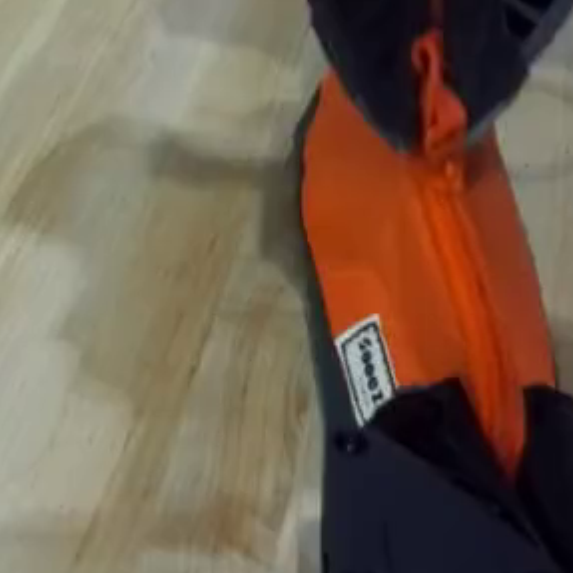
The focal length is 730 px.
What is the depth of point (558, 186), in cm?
33.6
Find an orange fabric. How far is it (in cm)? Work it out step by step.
Location: (410, 216)
Endpoints: (323, 297), (524, 237)
Size in the image = √((524 − 323)² + (297 − 237)²) = 210 px
True size ≈ 6.0 cm
Depth = focal length × true size ÷ size in the image = 730 × 6.0 ÷ 210 = 20.9 cm
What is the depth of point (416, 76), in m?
0.197
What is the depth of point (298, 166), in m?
0.340
